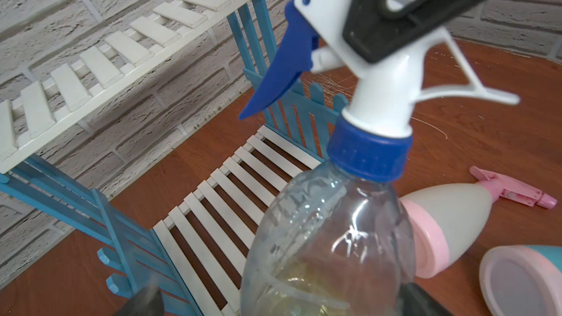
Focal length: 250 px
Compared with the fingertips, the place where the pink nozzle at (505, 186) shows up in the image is higher.
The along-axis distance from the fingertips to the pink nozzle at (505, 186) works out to 21 centimeters.
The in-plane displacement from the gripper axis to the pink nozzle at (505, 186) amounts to 30 centimeters to the right and 10 centimeters down.
